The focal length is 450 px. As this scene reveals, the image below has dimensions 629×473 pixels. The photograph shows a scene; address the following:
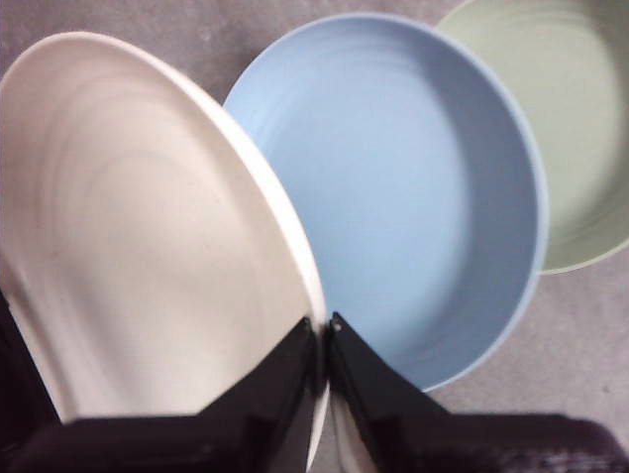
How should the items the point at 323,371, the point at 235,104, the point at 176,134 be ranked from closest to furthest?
the point at 323,371
the point at 176,134
the point at 235,104

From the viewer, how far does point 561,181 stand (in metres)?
0.318

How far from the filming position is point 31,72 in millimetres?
161

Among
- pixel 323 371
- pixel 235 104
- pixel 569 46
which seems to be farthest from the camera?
pixel 569 46

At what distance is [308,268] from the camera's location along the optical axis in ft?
0.401

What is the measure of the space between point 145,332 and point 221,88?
0.761ft

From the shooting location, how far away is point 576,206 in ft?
1.027

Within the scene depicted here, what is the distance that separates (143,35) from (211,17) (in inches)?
2.38

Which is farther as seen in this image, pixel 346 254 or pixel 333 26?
pixel 346 254

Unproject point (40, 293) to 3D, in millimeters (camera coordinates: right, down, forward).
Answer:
(-138, 28, 230)

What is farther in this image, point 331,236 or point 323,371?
point 331,236

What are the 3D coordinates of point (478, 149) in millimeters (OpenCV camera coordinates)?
(79, -42, 216)

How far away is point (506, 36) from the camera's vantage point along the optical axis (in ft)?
1.023

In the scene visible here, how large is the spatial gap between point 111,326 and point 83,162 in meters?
0.075

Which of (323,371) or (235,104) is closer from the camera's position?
(323,371)

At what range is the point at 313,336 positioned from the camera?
0.114 metres

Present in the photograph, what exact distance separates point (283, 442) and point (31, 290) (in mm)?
204

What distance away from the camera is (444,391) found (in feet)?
1.098

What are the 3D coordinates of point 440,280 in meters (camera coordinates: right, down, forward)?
(0.067, 0.023, 0.238)

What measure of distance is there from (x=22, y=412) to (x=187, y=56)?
0.272 m

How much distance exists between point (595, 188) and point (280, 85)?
223mm

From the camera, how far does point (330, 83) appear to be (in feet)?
0.813

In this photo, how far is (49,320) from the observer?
23.1cm
